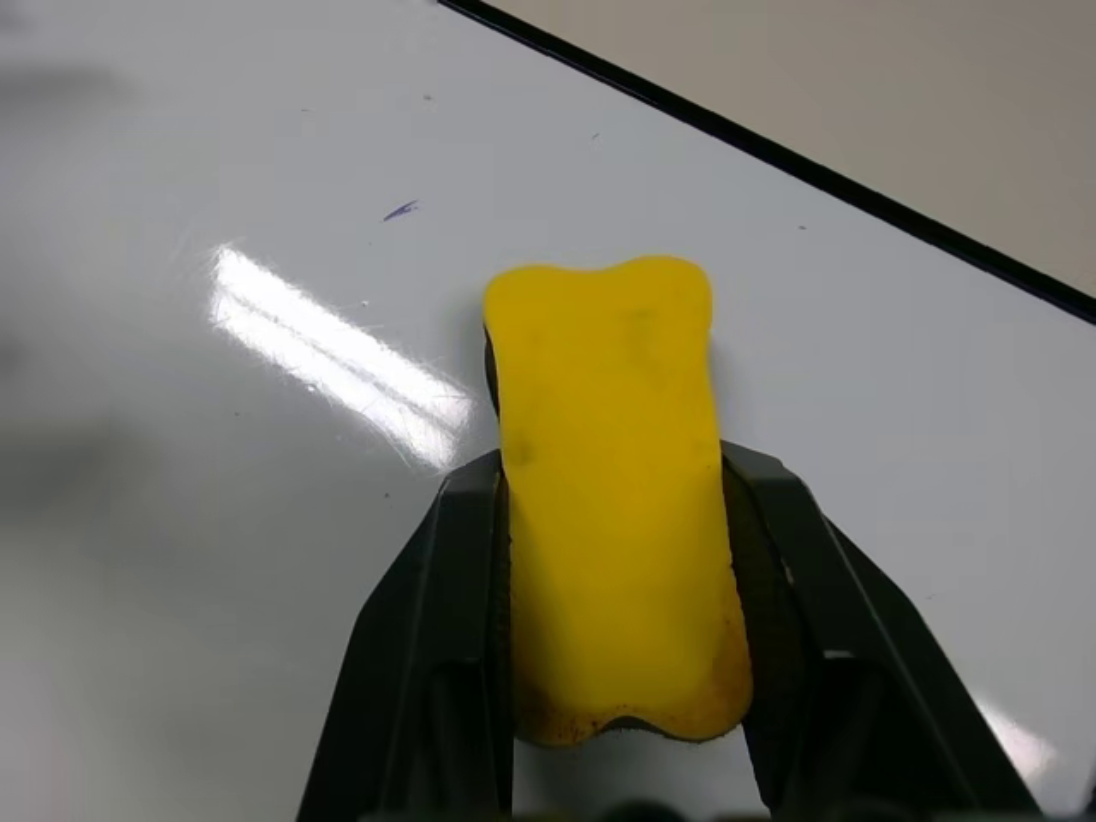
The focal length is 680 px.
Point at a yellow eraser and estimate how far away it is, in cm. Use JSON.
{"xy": [625, 612], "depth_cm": 8.1}
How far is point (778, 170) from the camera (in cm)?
13.2
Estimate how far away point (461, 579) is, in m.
0.068
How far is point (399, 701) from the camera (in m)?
0.059
